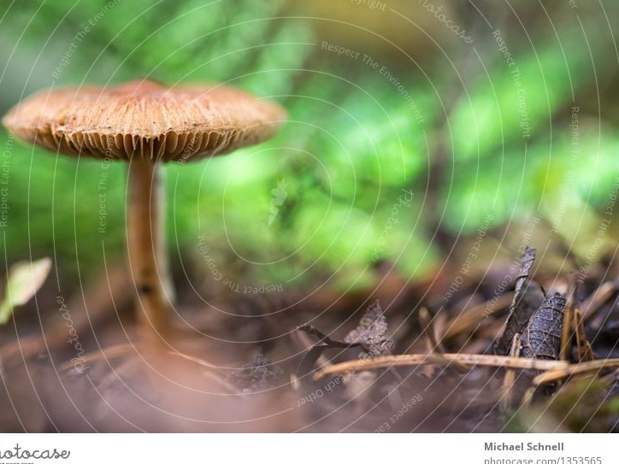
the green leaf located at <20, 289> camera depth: 10.5 centimetres
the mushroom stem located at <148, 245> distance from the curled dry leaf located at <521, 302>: 5.6 centimetres
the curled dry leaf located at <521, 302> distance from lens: 10.2 centimetres
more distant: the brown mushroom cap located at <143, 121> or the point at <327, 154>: the point at <327, 154>
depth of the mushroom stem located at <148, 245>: 10.5 centimetres
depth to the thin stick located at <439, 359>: 10.2 centimetres
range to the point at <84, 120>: 8.7 centimetres
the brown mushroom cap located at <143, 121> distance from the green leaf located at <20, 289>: 3.6 centimetres
